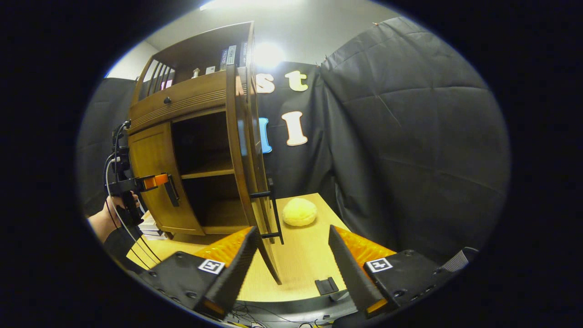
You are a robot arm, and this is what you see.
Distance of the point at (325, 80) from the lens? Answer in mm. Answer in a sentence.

Seen from the camera, the point at (325, 80) lies at a depth of 1050 mm.

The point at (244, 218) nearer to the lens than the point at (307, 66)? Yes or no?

Yes.

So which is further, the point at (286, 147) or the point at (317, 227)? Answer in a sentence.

Comparing how far the point at (286, 147) and the point at (317, 227) are from the camera, the farther is the point at (286, 147).

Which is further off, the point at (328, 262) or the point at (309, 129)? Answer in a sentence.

Comparing the point at (309, 129) and the point at (328, 262), the more distant object is the point at (309, 129).

